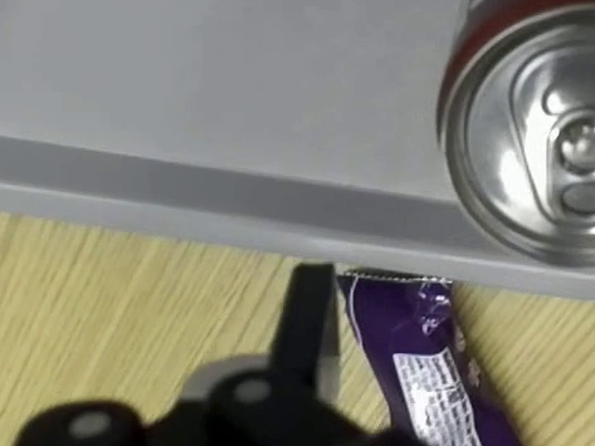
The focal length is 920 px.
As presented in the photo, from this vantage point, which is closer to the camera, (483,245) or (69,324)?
(483,245)

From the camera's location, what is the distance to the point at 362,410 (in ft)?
1.144

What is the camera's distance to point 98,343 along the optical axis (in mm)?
360

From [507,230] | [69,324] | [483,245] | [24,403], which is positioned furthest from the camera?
[24,403]

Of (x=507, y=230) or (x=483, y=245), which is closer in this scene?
(x=507, y=230)

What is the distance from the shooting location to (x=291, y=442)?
10.3 centimetres

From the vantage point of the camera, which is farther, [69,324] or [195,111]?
[69,324]

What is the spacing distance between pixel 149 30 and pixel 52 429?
0.195 m

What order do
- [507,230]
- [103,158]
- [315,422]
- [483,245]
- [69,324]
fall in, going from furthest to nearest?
1. [69,324]
2. [103,158]
3. [483,245]
4. [507,230]
5. [315,422]

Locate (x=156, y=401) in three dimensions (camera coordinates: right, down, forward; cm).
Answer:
(-5.4, 6.9, 37.0)

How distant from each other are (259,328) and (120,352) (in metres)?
0.058

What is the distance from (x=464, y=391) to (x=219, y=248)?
0.098 metres

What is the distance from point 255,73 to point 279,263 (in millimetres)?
71

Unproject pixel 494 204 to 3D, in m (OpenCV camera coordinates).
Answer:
(0.038, -0.004, 0.173)

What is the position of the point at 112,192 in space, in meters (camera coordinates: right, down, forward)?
(-0.059, -0.010, 0.306)

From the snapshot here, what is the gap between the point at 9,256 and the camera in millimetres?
348

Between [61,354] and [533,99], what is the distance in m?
0.255

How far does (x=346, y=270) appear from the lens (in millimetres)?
315

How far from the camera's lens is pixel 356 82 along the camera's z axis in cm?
28.0

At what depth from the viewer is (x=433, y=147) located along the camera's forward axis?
0.284 metres

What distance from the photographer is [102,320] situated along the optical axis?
1.161 feet

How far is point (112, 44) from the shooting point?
11.52 inches

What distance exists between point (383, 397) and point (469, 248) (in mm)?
84
